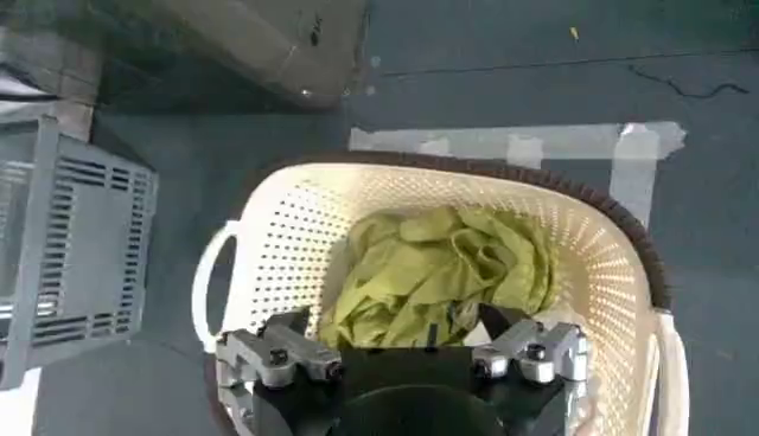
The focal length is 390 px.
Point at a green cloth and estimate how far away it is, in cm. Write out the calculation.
Location: (439, 273)
Endpoints: (346, 276), (560, 276)
Apparent size = 560 - 346 = 214 px
Actual size ≈ 20.2 cm
Distance = focal length * actual size / apparent size = 390 * 20.2 / 214 = 36.8 cm
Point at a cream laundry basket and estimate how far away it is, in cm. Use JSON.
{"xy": [593, 261], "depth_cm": 30.7}
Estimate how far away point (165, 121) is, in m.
0.659
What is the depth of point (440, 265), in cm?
37.2
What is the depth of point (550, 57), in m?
0.397
